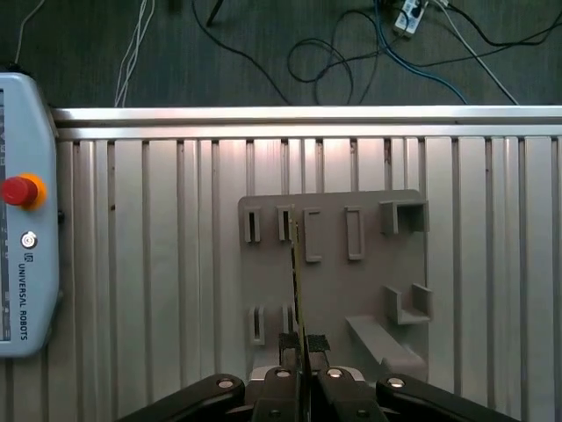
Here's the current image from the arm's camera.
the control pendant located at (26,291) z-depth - 35.5 cm
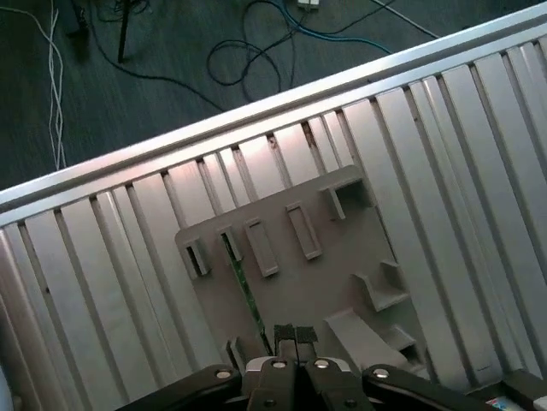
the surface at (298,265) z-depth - 35.5 cm
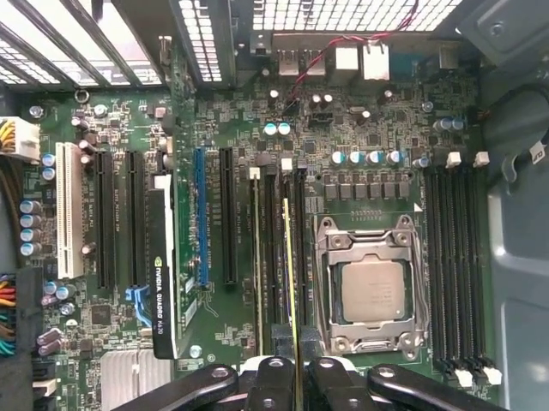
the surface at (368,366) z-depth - 23.6 cm
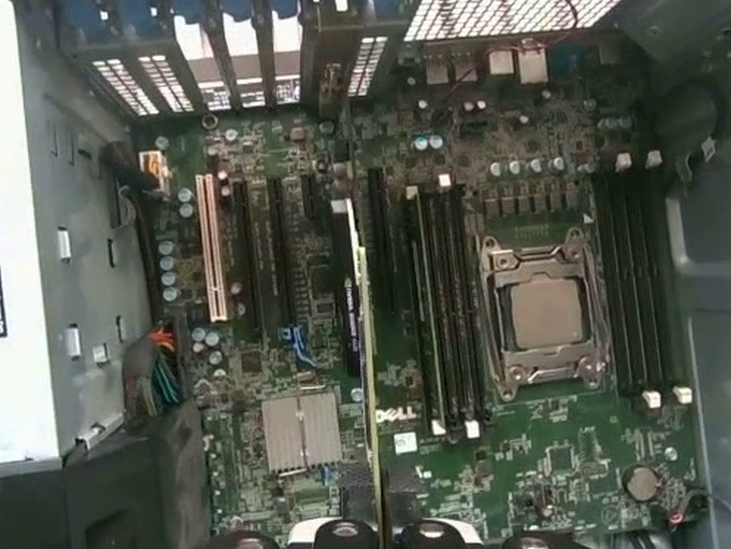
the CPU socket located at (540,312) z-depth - 36.4 cm
